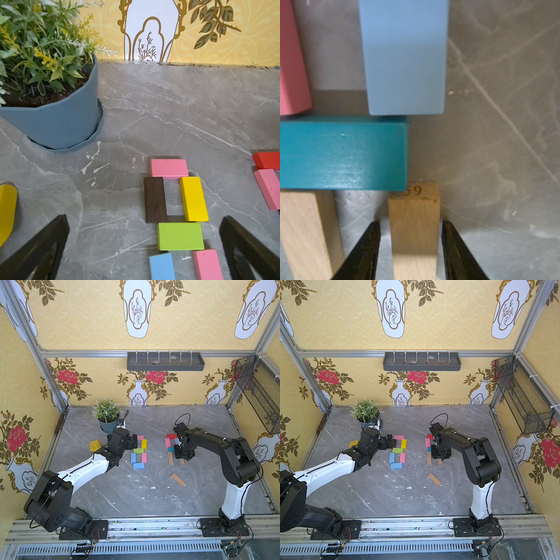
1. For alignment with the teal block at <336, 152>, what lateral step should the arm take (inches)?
1.2 to the left
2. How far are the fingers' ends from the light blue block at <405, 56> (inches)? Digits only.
3.5
